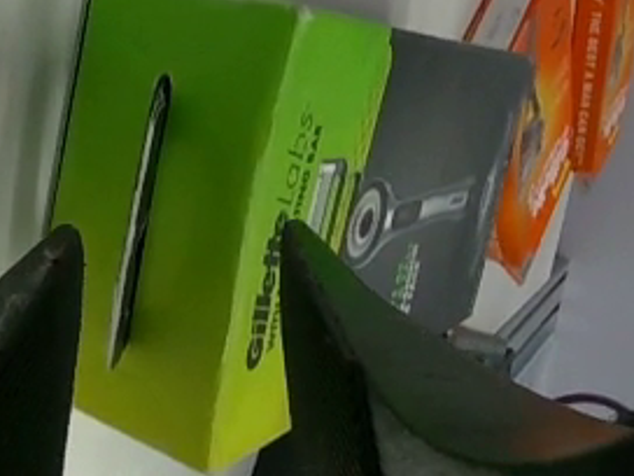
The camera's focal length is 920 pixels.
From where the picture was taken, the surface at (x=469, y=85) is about 27.2 centimeters away.
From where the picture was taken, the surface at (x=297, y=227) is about 14.2 centimeters away.
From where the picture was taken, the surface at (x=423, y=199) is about 26.3 centimeters away.
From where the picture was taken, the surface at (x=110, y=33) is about 18.5 centimeters away.
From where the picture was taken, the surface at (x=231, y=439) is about 19.7 centimeters away.
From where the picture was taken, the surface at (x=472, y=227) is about 31.8 centimeters away.
